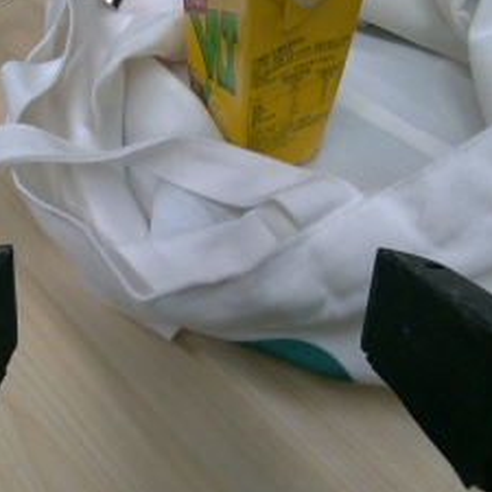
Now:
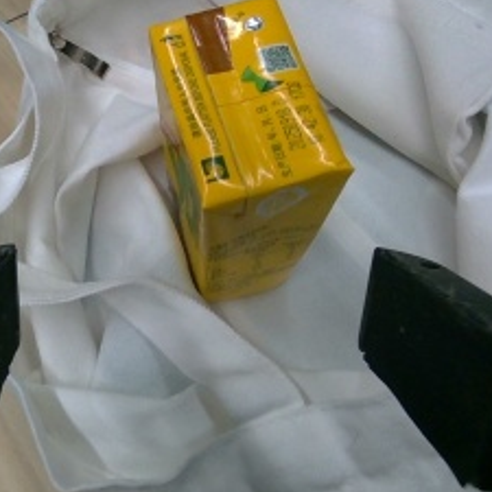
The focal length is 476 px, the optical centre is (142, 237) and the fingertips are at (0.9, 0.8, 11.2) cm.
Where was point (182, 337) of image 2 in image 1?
[232, 181]
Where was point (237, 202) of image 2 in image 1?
out of view
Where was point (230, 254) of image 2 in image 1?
[270, 79]
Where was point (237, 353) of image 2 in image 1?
[289, 176]
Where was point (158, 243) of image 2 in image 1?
[192, 123]
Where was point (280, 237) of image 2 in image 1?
[314, 59]
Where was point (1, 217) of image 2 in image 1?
[45, 97]
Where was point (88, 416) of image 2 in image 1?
[150, 259]
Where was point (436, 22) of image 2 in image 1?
out of view
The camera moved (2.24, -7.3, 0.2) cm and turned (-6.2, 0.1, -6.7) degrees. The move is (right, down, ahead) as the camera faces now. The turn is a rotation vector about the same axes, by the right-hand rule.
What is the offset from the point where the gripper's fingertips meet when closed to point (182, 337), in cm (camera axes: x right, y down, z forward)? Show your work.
In image 1: (232, 181)
Lens distortion: small
With the camera's turn undone = (232, 181) rotated by (6.2, -0.1, 6.7) degrees = (242, 139)
Parallax in y = 139 - 337 = -198 px
Pixels from centre = 139 - 237 = -98 px
Depth = (focal length * move down - pixels from centre * move ahead) / parallax = (476 * (-7.3) - (-98) * 0.2) / (-198) = (-3474.8 - (-19.6)) / (-198) = -3455.2 / (-198) = 17.5 cm
Right of the camera = (x - centre x) * depth / focal length = (182 - 142) * 17.5 / 476 = 1.5 cm
Down from the camera = (y - centre y) * depth / focal length = (337 - 237) * 17.5 / 476 = 3.7 cm
Offset = (right, down, depth) - fingertips = (1.5, 3.7, 17.5) - (0.9, 0.8, 11.2) = (0.6, 2.9, 6.3) cm
Would closing now pinch that exact spot? no
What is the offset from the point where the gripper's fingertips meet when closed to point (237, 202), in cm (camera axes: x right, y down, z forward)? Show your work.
In image 1: out of view, so can't triangulate
Depth ~ 12.1 cm
Right of the camera = (x - centre x) * depth / focal length = (237 - 142) * 12.1 / 476 = 2.4 cm
Down from the camera = (y - centre y) * depth / focal length = (202 - 237) * 12.1 / 476 = -0.9 cm
Offset = (right, down, depth) - fingertips = (2.4, -0.9, 12.1) - (0.9, 0.8, 11.2) = (1.5, -1.7, 0.9) cm
Would closing now pinch that exact spot? maybe
